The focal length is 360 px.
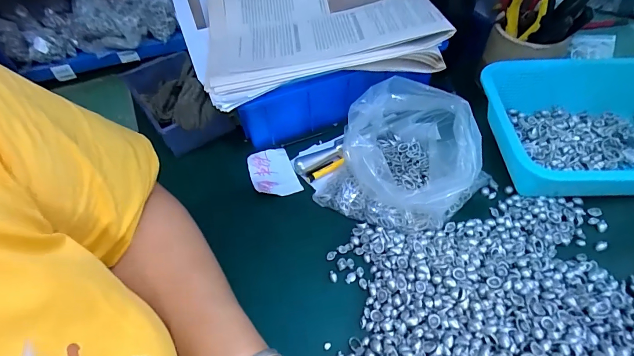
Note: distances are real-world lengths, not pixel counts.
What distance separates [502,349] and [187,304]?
0.849ft

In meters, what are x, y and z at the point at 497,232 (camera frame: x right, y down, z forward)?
(0.191, 0.058, 0.377)

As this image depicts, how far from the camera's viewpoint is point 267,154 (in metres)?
0.474

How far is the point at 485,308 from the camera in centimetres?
32.0

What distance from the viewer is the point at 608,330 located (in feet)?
1.009

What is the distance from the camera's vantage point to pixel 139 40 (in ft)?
6.954

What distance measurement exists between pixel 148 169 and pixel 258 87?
0.543 ft

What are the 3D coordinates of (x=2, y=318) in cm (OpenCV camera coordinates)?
(-12.5, 5.6, 14.8)

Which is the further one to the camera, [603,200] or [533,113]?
[533,113]

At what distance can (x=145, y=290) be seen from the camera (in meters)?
0.260

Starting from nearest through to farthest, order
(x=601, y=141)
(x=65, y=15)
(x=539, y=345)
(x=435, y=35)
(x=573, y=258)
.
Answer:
(x=539, y=345)
(x=573, y=258)
(x=435, y=35)
(x=601, y=141)
(x=65, y=15)

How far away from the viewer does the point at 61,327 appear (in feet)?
0.557

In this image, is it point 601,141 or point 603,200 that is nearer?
point 603,200

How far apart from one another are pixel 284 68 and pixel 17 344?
0.336 metres

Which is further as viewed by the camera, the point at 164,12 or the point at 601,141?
the point at 164,12

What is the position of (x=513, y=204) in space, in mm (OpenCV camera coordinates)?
(222, 31, 402)

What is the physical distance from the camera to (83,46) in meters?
2.094

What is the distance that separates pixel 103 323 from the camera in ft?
0.631

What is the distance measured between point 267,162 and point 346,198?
0.394 ft

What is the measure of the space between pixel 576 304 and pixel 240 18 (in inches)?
19.91

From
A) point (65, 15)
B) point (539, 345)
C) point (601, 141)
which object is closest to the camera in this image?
point (539, 345)

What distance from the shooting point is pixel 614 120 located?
1.520 feet

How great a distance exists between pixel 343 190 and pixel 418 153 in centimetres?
9.9
